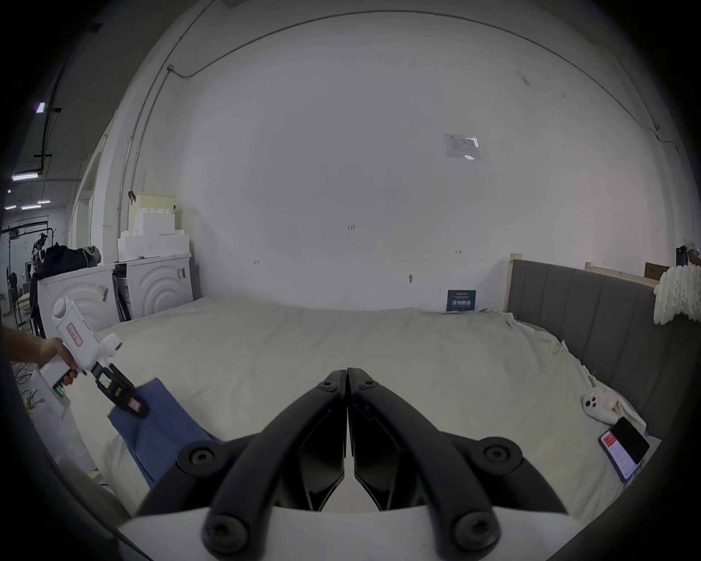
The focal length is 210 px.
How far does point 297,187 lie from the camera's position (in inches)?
46.20

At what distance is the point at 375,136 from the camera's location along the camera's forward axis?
103.9cm

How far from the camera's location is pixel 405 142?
1016mm

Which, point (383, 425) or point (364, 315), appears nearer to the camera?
point (383, 425)

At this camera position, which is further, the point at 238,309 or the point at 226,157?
the point at 226,157

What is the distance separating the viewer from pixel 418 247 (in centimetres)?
111.1

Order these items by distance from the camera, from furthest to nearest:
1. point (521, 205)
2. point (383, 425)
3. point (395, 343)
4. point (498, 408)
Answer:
point (521, 205)
point (395, 343)
point (498, 408)
point (383, 425)

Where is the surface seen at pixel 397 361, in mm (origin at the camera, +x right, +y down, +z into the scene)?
(142, 247, 601)

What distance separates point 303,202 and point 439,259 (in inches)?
33.92

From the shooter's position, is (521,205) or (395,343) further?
(521,205)

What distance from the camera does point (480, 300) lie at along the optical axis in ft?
3.559

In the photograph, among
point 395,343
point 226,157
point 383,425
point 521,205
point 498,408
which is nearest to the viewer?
point 383,425

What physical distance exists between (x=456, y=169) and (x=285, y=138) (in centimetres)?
109.6

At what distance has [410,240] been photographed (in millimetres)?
1114

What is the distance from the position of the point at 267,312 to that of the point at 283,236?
1.570 ft

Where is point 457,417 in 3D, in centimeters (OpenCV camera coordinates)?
(23.0, 29.5, 34.7)

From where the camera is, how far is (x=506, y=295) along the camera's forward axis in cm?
100.7

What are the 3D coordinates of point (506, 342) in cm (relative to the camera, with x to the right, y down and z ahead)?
(58.0, 22.8, 61.4)

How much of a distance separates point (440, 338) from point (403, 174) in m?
0.889

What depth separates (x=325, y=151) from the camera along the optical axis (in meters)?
1.105

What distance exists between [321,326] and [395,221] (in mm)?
689

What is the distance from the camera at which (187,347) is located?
59.6 centimetres

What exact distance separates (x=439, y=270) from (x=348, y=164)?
2.668ft
